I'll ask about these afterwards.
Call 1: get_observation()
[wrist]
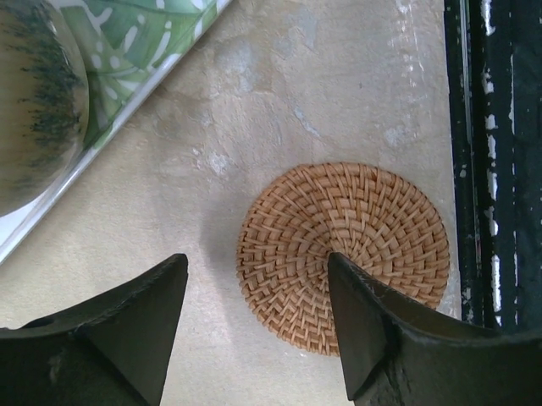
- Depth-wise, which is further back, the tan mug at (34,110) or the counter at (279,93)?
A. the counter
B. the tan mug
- A.
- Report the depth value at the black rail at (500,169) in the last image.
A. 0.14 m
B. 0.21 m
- A.
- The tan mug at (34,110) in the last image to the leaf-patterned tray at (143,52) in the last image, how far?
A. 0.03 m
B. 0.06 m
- B.
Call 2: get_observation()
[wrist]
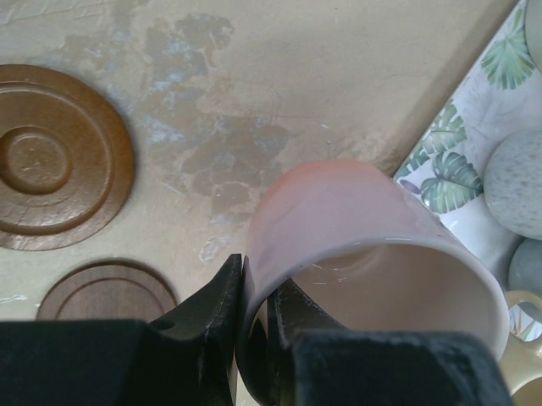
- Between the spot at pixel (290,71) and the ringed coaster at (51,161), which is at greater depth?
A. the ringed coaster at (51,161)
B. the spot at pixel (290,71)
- B.
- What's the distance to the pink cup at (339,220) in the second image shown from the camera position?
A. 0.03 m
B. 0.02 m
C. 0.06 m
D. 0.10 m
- D.
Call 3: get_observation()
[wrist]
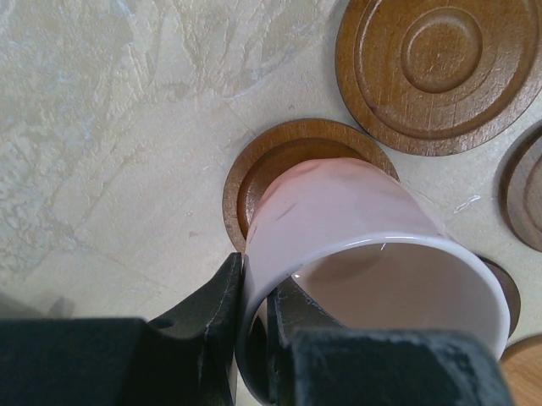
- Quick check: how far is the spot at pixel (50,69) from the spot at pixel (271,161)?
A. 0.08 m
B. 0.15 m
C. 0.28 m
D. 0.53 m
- B.
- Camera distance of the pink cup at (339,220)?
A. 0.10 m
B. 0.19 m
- A.
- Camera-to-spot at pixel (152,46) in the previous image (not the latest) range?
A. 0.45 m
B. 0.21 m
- B.
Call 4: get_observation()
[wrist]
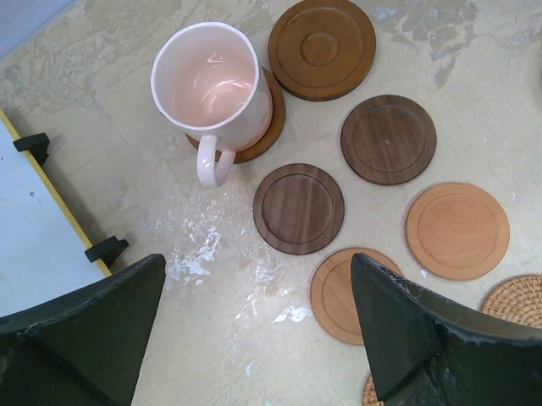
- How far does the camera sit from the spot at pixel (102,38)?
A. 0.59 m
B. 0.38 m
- B.
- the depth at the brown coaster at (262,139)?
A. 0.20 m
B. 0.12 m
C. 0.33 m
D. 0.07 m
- C.
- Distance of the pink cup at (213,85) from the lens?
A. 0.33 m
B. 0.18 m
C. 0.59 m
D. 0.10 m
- A.
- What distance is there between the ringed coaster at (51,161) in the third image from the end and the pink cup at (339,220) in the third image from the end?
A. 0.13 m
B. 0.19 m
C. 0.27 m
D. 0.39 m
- B.
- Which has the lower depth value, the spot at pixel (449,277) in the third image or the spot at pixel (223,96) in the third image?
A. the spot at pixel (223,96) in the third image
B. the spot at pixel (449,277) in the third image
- B.
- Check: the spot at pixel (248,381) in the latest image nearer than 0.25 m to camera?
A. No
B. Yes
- A.
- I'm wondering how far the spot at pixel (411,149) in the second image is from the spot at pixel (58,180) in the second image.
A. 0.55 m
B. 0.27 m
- B.
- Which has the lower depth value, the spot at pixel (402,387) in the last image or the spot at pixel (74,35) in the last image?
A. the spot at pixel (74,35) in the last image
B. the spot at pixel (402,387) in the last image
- B.
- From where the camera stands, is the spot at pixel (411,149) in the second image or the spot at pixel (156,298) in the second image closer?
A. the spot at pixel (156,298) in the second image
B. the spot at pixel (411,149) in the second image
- A.
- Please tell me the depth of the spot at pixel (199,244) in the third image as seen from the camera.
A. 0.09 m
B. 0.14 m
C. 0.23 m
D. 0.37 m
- C.
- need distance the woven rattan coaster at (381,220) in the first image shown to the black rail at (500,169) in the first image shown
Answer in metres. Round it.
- 0.05 m
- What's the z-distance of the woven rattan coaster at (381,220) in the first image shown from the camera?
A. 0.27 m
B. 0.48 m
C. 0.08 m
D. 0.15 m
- D.
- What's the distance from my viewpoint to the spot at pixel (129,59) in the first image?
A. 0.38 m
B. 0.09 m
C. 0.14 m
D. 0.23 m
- C.
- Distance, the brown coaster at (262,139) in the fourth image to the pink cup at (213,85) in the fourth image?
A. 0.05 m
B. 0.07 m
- B.
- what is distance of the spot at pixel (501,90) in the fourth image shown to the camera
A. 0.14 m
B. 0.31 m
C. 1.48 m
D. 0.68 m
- B.
